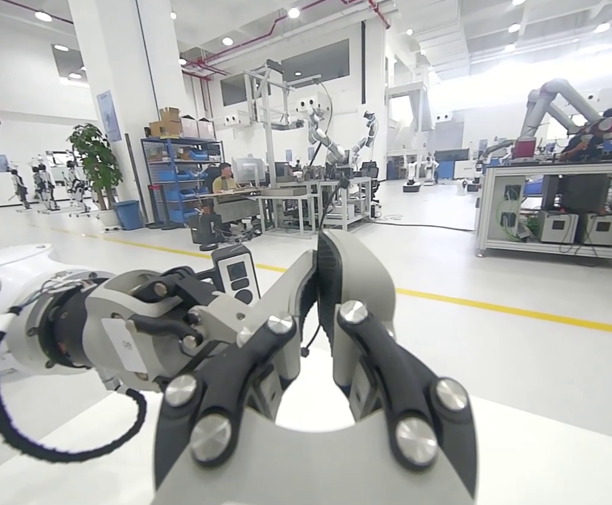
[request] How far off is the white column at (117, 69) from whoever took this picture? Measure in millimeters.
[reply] The depth is 3727 mm.
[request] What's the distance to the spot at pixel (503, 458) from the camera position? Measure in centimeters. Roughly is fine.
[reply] That's 33 cm.
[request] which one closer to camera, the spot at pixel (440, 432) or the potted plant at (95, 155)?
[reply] The spot at pixel (440, 432), I think.
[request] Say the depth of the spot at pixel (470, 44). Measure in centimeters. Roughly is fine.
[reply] It's 583 cm away.
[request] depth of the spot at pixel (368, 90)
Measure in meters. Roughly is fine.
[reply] That's 5.90 m.
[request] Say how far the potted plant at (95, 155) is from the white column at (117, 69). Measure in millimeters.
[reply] ~1270 mm
